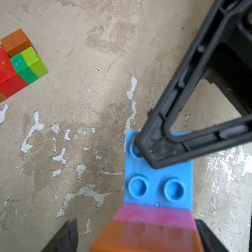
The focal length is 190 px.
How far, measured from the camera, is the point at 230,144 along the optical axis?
7.3 centimetres

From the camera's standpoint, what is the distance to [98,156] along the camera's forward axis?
0.885 ft

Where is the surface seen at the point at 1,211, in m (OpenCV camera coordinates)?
(-0.164, 0.105, 0.262)

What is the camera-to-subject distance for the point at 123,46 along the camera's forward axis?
331 mm

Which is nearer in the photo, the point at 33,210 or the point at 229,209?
the point at 229,209

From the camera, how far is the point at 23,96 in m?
0.322

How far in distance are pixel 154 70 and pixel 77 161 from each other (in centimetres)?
17.6

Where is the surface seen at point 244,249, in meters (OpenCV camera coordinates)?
(0.135, 0.130, 0.210)

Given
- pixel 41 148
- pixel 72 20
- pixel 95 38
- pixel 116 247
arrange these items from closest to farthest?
pixel 116 247, pixel 41 148, pixel 95 38, pixel 72 20

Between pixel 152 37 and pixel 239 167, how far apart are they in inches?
9.34

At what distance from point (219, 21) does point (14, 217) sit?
0.978 feet

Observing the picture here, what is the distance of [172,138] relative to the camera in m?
0.080

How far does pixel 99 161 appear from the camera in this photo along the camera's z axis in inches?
10.51

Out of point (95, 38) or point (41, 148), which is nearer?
point (41, 148)

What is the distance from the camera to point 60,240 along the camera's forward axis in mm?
80

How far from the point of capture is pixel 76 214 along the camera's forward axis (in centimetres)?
24.8

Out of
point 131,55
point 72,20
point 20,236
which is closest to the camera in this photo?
point 20,236

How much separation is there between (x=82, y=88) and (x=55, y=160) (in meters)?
0.113

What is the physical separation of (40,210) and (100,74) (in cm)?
20.5

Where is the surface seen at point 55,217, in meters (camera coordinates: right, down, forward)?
(-0.089, 0.108, 0.250)

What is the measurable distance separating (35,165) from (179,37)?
296 millimetres

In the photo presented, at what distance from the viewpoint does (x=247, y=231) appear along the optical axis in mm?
216

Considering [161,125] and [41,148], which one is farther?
[41,148]
